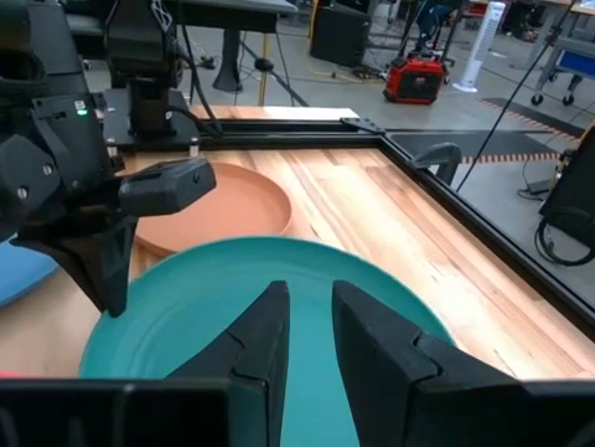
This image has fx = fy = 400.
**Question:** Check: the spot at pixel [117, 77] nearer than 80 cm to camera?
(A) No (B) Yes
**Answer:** B

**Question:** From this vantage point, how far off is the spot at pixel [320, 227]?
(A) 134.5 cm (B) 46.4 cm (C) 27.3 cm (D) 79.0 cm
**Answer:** B

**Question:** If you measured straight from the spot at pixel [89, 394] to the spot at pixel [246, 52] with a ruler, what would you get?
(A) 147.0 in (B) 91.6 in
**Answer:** A

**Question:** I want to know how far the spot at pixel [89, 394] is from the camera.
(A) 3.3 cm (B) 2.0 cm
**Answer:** A

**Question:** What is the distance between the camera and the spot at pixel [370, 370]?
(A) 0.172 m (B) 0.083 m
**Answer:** B

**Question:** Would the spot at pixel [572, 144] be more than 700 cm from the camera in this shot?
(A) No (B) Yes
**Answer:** A

